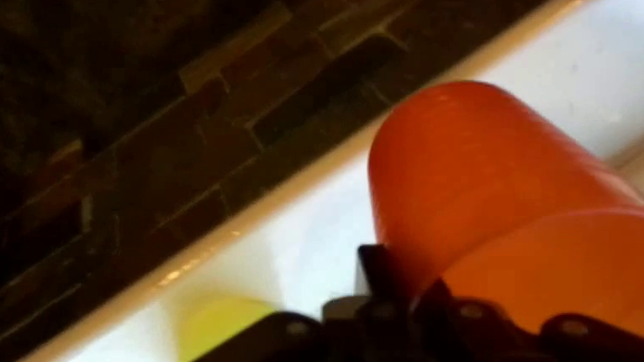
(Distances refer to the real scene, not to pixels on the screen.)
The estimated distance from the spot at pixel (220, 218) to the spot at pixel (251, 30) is 21.8 cm.
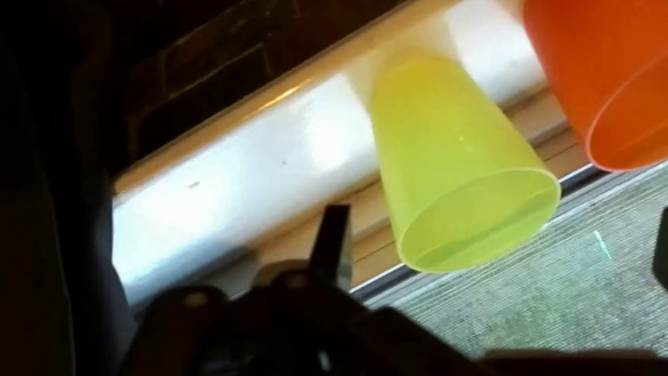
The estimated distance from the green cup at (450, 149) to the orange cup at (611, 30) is 7.9 cm.
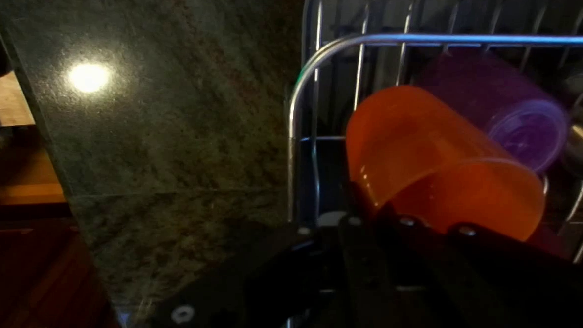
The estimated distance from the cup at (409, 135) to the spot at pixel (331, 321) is 10.0 cm.
